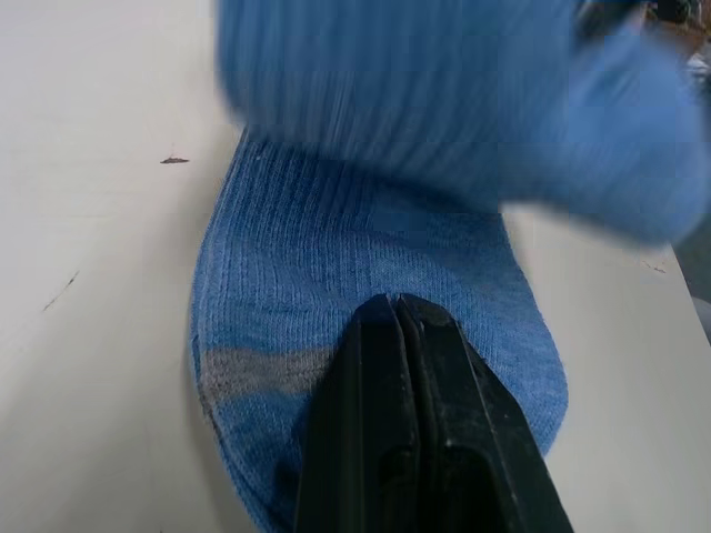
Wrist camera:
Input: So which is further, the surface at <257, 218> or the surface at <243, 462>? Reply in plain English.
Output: Of the pair the surface at <257, 218> and the surface at <243, 462>, the one farther out is the surface at <257, 218>.
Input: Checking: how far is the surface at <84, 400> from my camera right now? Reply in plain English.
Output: From the lens, the surface at <84, 400> is about 3.3 inches away.
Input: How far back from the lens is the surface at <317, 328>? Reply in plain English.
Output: Measured from the camera, the surface at <317, 328> is 3.6 inches away.
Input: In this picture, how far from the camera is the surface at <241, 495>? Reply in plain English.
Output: The surface at <241, 495> is at a depth of 2.8 inches.
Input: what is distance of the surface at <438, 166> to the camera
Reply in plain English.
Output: From where the picture was taken, the surface at <438, 166> is about 3.3 inches away.
